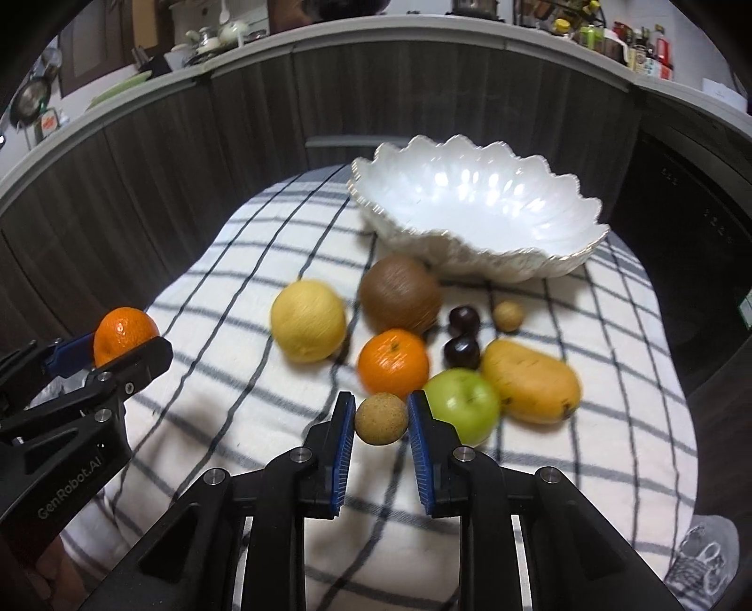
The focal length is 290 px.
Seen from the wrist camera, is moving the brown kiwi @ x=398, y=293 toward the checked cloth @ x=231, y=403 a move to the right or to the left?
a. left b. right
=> a
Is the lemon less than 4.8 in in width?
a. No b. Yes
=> b
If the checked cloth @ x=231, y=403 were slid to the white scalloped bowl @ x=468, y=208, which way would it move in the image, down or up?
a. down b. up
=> b
